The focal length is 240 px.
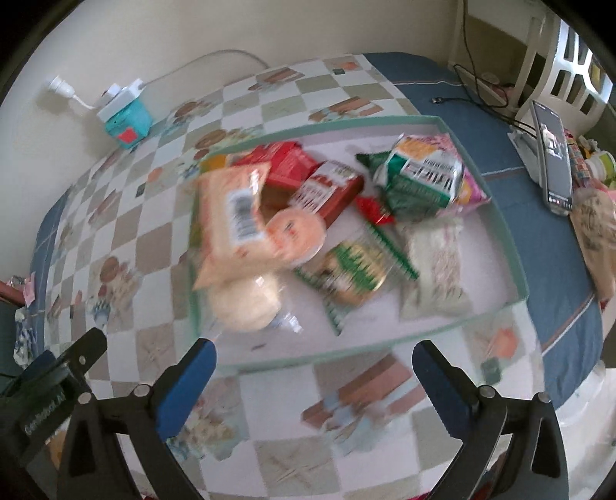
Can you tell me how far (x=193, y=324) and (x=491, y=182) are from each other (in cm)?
35.3

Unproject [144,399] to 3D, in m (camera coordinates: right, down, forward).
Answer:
(-0.056, 0.043, 0.055)

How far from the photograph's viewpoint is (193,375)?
7.9 cm

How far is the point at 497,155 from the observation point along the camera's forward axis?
224 mm

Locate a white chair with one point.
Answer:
(570, 65)

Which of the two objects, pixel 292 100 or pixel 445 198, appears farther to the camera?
pixel 292 100

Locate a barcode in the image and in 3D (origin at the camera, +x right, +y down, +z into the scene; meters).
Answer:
(235,223), at (-0.047, -0.029, 0.137)

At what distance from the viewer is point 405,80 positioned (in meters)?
0.289

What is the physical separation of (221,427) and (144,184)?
349 mm

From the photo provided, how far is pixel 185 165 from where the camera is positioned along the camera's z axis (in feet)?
0.909

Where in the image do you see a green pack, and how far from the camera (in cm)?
(416, 177), 15.9 cm

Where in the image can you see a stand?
(527, 154)

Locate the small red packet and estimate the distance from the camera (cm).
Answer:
(374, 209), 19.5 cm

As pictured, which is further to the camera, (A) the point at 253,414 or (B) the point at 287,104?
(B) the point at 287,104

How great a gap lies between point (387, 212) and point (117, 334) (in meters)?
0.333

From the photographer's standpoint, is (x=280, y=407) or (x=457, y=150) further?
(x=457, y=150)

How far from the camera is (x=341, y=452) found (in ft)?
0.486

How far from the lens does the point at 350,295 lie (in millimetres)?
171

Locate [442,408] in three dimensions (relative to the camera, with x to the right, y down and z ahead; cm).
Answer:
(4.9, 5.2, 6.8)

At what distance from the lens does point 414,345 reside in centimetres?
17.5

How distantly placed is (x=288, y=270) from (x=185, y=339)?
0.123 meters

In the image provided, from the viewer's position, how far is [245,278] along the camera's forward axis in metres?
0.166
